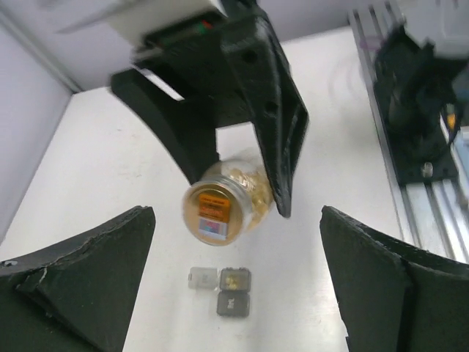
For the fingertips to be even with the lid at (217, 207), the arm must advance 0.3 in.
